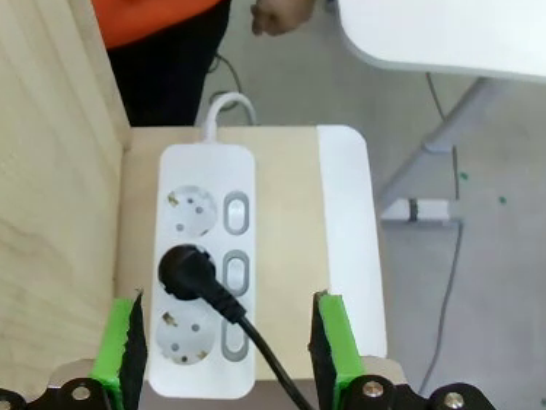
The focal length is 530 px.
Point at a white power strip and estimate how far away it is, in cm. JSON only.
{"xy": [201, 356], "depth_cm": 32.5}
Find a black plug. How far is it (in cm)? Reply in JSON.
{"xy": [184, 270], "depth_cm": 30.8}
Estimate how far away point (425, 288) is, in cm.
131.5
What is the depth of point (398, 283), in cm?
132.1
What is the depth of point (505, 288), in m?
1.31
